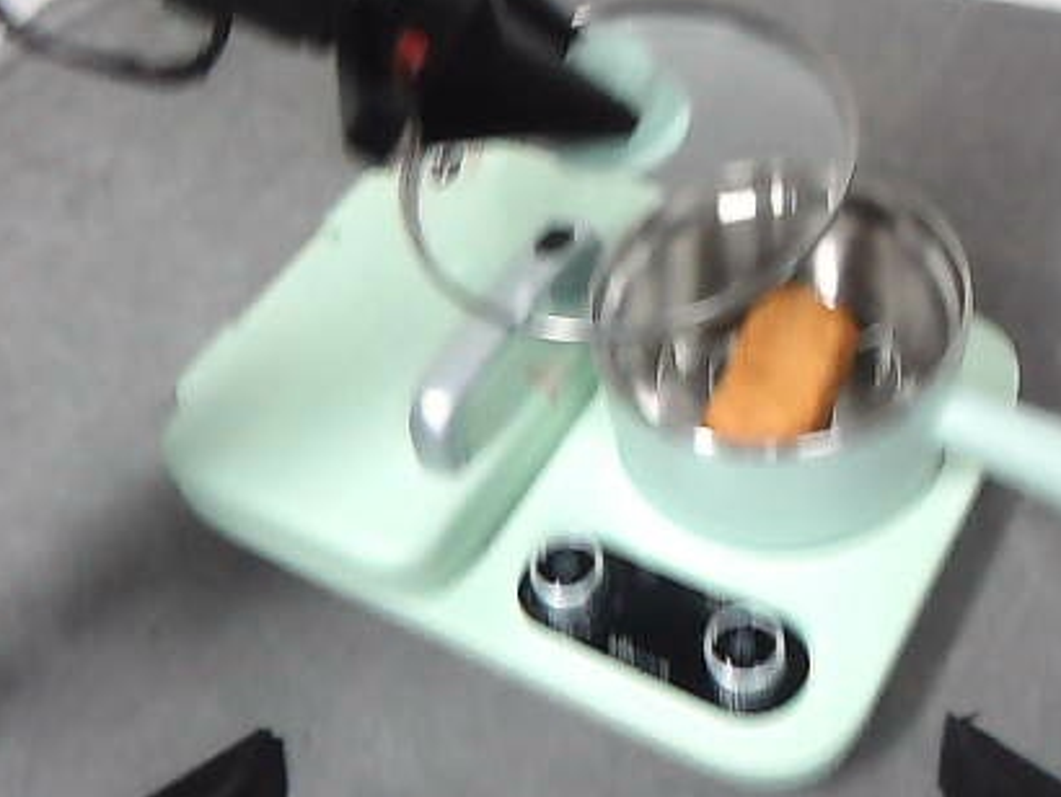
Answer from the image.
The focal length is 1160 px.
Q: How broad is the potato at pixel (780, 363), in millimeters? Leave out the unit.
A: 46
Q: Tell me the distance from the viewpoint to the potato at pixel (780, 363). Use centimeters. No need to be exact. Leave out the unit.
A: 46
